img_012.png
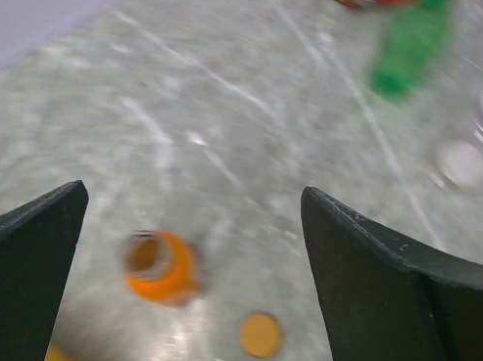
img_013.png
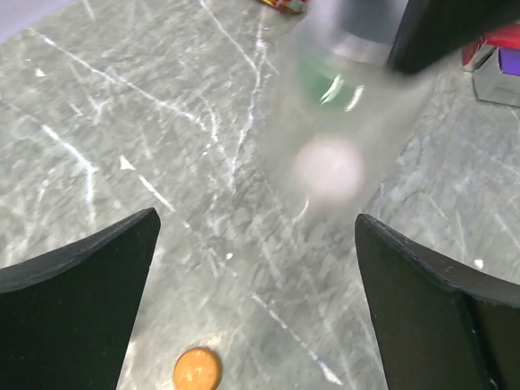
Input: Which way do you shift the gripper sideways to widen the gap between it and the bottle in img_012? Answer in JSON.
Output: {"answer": "right"}
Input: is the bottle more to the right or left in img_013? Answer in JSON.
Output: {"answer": "right"}
